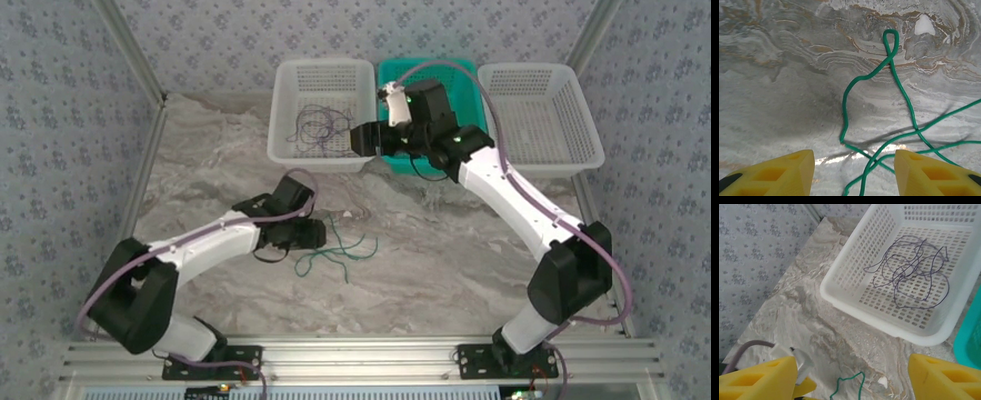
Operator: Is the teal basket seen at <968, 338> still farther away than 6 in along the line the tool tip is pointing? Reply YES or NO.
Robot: NO
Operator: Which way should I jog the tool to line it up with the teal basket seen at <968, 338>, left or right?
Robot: Right
